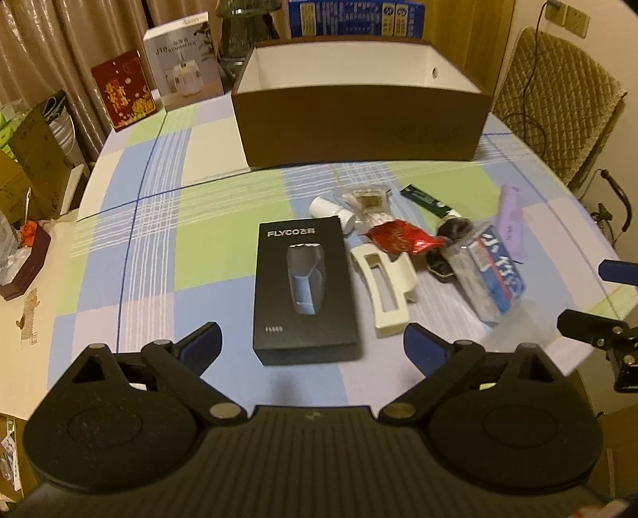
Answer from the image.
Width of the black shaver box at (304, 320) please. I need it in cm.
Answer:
Approximately 7.7 cm
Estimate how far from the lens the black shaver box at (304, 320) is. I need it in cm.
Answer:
Approximately 21.9 cm
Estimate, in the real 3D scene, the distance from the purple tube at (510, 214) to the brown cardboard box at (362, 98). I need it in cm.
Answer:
Approximately 22.6 cm
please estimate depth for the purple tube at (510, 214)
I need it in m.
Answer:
Approximately 0.301 m
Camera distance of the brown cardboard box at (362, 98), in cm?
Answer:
Approximately 31.1 cm
